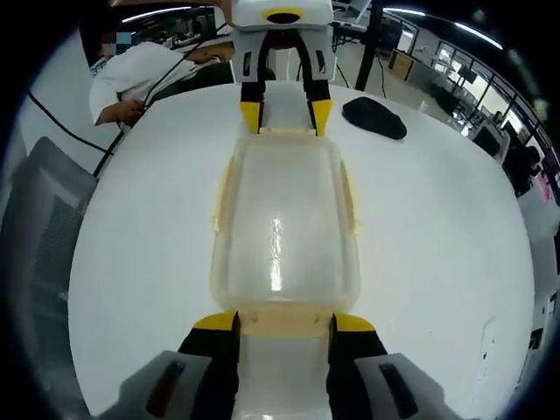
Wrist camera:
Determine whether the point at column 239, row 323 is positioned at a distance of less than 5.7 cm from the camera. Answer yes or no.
no

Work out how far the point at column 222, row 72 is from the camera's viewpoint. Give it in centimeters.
54.7 cm

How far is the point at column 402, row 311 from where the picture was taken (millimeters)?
120 mm

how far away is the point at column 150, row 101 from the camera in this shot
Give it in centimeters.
45.1 cm

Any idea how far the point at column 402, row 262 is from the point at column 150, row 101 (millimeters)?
846 mm

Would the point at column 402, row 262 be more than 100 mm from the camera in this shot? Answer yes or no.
yes

